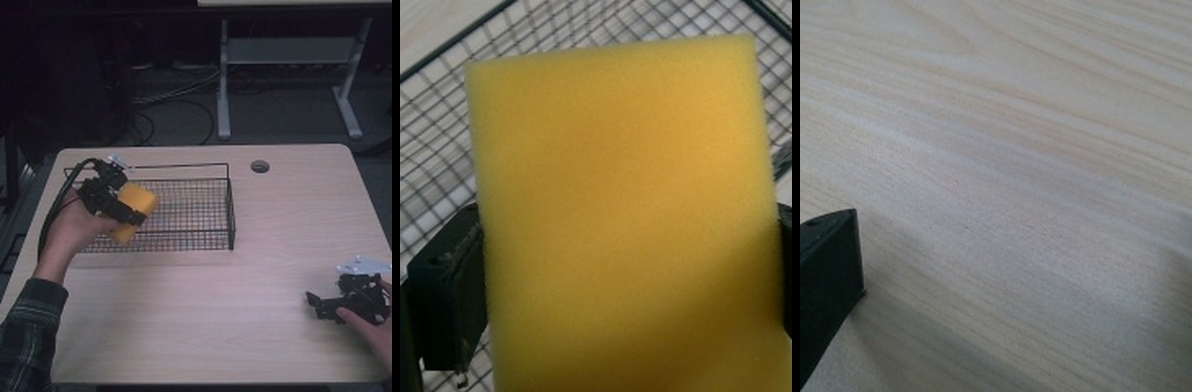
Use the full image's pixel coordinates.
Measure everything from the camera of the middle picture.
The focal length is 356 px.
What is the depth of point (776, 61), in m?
0.246
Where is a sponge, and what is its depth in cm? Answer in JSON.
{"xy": [619, 213], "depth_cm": 7.7}
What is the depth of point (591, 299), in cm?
7.7
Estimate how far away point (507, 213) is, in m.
0.078
